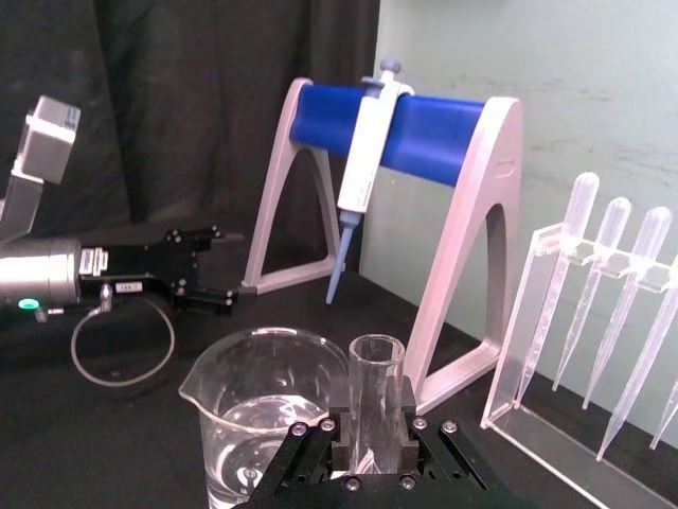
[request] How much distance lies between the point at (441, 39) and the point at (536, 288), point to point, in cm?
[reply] Around 62.9 cm.
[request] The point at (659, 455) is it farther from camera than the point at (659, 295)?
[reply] Nope.
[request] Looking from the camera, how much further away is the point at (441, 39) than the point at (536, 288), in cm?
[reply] Around 45.6 cm.
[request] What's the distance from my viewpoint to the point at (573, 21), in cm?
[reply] Around 61.5 cm.
